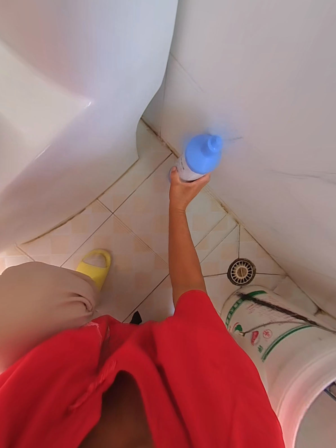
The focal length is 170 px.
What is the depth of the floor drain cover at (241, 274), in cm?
66.7
